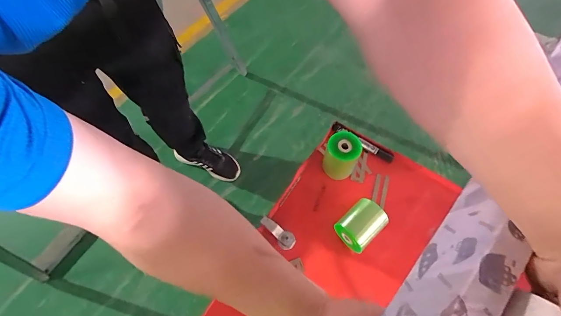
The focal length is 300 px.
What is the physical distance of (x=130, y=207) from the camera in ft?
0.919

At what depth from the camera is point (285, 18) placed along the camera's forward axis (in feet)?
5.828

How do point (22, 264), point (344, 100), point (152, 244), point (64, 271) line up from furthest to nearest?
point (344, 100)
point (64, 271)
point (22, 264)
point (152, 244)

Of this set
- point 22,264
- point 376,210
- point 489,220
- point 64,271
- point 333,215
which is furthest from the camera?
point 64,271

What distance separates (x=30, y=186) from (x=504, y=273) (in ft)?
1.141

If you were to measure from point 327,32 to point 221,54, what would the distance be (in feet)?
2.094

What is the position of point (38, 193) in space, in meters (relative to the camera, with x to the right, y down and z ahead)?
(-0.174, 0.026, 0.213)

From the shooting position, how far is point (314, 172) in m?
0.608

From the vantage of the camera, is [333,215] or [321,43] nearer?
[333,215]

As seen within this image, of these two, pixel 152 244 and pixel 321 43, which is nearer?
pixel 152 244

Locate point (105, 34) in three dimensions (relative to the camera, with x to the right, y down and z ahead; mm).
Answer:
(-342, -241, 577)

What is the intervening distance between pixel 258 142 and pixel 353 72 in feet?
2.182

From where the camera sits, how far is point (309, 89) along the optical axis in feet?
5.781

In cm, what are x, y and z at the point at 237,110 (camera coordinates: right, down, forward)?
(-22.4, -24.9, 153.7)

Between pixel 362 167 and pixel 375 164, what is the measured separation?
0.027m

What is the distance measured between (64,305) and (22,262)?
27.6cm

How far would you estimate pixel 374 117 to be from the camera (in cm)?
155.2

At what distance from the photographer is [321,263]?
533mm

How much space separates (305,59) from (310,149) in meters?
0.721

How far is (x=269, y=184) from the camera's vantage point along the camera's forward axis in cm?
134.5

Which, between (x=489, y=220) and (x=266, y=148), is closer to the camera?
(x=489, y=220)

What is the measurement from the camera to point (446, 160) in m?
1.302

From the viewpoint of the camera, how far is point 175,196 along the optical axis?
301 millimetres
